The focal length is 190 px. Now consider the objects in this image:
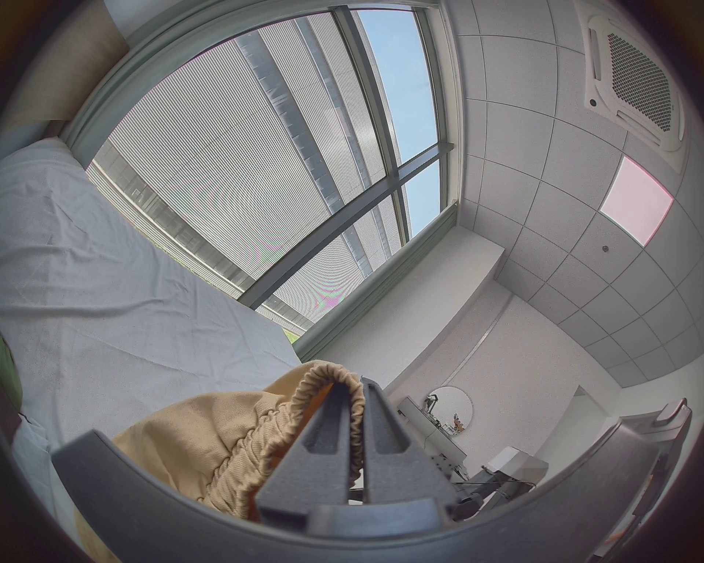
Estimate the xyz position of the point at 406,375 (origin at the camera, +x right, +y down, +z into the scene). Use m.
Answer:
(0.669, 1.138, 2.100)

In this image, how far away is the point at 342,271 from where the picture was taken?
1779mm

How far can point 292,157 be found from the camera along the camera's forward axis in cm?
102.9

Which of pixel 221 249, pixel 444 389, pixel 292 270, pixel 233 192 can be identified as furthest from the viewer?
pixel 444 389

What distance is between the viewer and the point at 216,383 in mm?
523

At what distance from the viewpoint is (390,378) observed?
177.2 centimetres

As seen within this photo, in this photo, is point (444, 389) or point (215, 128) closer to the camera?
point (215, 128)

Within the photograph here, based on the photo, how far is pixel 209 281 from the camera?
1093 mm

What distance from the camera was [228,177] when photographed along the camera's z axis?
85.9 cm

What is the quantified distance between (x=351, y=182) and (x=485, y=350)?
2.647 meters

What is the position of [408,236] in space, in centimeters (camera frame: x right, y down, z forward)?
(67.1, -52.9, 214.3)

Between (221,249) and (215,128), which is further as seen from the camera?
(221,249)

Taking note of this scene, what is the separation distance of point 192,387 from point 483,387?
2.902 meters

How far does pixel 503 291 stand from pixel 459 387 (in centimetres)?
161.5

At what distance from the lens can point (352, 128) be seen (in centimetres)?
114.0

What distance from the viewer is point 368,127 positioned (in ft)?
3.939

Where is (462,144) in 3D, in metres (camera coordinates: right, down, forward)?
(1.200, -1.473, 1.593)

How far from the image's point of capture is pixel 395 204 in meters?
1.747

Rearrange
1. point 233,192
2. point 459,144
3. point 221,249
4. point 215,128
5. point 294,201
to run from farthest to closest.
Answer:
point 459,144 → point 294,201 → point 221,249 → point 233,192 → point 215,128

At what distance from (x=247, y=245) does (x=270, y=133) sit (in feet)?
2.338

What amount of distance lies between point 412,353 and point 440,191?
6.643ft

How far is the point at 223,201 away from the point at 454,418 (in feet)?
10.333

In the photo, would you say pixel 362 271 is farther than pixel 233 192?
Yes
